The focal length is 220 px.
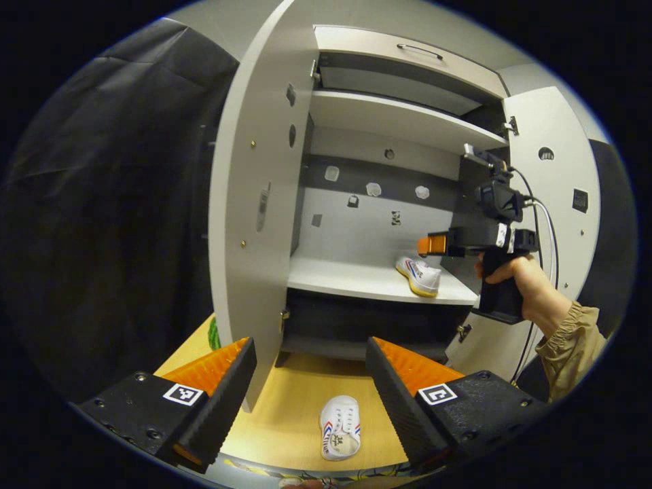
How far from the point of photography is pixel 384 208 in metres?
0.582

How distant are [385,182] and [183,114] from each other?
68.2 cm

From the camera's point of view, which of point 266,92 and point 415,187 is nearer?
point 266,92

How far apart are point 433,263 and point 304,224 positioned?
1.393ft

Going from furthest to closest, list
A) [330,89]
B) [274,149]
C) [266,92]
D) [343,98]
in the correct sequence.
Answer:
[330,89] > [343,98] > [274,149] > [266,92]

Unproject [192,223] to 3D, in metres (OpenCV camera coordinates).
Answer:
(-0.426, -0.080, 0.600)

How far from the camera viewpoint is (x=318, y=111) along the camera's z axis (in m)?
0.396

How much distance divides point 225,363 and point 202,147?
0.730 metres

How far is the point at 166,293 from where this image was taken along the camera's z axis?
53.9 centimetres

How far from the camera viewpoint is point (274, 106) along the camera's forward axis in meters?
0.179

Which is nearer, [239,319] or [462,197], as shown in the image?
[239,319]

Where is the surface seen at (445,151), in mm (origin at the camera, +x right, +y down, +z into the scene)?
(355, -308, 510)

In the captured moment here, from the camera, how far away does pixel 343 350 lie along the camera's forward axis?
490 millimetres

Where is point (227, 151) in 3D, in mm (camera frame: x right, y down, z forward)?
(-70, -77, 132)

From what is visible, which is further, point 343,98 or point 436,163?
point 436,163

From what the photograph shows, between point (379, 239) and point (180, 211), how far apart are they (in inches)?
24.49

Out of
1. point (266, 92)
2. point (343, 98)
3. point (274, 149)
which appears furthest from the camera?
point (343, 98)

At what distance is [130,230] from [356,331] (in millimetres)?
691

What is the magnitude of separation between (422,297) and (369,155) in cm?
42.7

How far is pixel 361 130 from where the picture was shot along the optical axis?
0.484m

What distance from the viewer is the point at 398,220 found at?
0.592 metres

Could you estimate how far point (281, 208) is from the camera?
1.006 ft

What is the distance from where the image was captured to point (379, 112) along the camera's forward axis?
0.352 meters
